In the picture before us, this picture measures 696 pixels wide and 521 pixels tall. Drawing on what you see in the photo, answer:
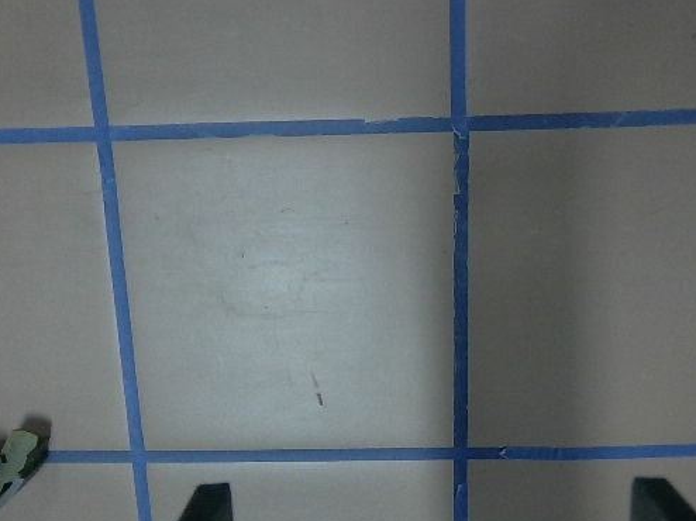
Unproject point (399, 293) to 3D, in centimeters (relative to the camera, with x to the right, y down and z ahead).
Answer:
(3.6, 2.3, 45.7)

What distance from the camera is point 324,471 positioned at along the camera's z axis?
49.1cm

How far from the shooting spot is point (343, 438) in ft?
1.59

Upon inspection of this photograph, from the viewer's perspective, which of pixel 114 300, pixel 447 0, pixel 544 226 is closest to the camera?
pixel 447 0

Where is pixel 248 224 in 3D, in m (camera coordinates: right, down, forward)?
(-0.068, -0.025, 0.454)

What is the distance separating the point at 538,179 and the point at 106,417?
0.36 meters

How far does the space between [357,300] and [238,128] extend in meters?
0.14

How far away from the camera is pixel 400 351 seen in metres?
0.47

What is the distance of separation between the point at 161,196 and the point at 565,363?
12.05 inches

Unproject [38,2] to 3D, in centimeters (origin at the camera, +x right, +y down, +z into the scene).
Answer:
(-20.0, -16.7, 43.1)

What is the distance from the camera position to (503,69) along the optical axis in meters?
0.42

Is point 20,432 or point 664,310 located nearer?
point 664,310

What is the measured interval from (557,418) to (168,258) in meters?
0.30

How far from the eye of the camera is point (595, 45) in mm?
410

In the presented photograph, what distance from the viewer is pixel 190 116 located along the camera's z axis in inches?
17.33

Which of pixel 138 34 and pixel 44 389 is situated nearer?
pixel 138 34

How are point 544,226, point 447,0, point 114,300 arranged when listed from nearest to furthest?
point 447,0 < point 544,226 < point 114,300

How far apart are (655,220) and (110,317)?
38.6 centimetres

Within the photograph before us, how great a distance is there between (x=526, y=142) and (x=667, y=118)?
0.09m

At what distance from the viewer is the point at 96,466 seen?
1.654 feet

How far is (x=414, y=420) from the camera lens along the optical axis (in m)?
0.48

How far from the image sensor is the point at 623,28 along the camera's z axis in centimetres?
40.7

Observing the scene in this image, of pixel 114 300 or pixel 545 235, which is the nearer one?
pixel 545 235
